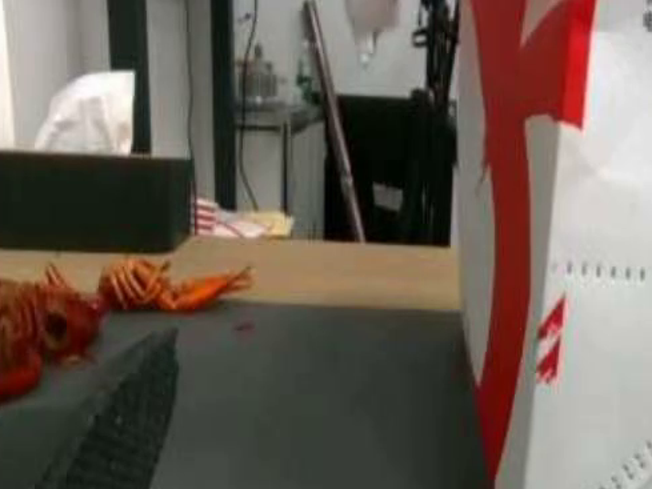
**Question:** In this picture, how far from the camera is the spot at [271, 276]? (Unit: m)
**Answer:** 0.650 metres.

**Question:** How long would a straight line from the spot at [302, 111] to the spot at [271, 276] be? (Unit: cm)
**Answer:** 161.3 centimetres.

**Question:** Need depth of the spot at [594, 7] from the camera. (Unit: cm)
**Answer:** 19.3 centimetres.

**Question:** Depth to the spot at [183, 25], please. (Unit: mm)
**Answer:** 1206 millimetres.

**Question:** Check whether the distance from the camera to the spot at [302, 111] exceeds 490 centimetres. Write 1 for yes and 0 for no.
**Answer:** 0

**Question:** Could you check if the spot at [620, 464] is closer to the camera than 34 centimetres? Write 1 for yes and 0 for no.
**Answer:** 1

